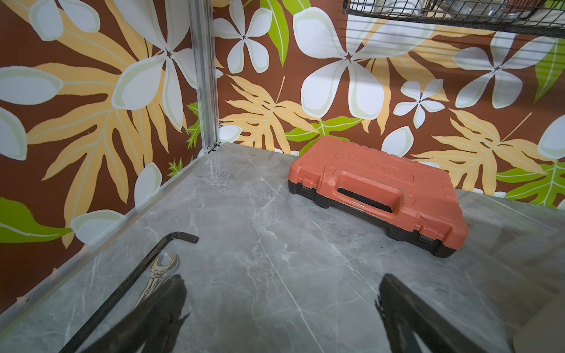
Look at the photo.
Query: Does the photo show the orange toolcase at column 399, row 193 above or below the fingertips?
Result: above
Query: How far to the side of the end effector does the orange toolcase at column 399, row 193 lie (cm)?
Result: 18.5 right
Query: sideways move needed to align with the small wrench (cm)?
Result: 14.0 left
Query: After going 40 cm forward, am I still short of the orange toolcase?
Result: no
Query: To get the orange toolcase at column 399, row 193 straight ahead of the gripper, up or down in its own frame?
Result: down
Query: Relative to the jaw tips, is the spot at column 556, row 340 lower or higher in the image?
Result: lower
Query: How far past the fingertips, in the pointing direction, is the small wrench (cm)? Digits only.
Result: 9.4
